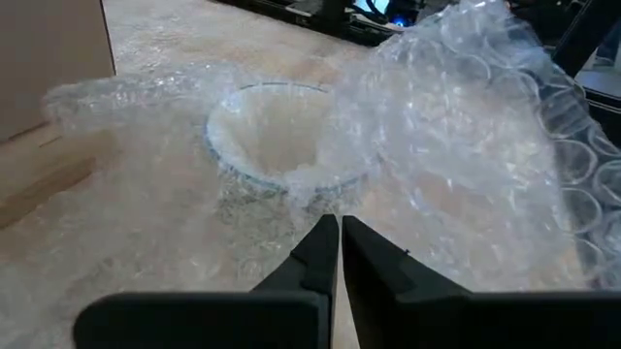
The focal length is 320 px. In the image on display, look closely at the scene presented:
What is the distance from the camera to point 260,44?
480mm

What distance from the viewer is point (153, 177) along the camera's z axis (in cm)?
25.2

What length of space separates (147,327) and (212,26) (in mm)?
552

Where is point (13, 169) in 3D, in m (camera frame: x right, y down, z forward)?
(-0.227, -0.007, 0.235)

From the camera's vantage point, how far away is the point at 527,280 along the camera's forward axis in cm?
23.9

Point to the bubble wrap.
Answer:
[466, 127]

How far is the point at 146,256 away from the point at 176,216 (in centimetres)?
3.6

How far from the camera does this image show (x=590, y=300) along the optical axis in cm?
3.5

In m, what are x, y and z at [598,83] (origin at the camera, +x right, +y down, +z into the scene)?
(0.438, -0.145, 0.478)

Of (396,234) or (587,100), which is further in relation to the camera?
(587,100)

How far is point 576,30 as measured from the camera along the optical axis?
40.8 cm

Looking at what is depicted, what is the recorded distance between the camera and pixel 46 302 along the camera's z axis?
174 mm

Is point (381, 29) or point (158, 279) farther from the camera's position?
point (381, 29)

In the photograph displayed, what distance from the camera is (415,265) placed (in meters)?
0.070

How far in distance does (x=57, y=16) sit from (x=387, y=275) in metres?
0.320

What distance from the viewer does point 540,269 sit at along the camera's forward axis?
0.819ft

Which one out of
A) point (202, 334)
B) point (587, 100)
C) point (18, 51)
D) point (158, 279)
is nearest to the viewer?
point (202, 334)

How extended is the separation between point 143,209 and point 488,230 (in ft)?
0.919
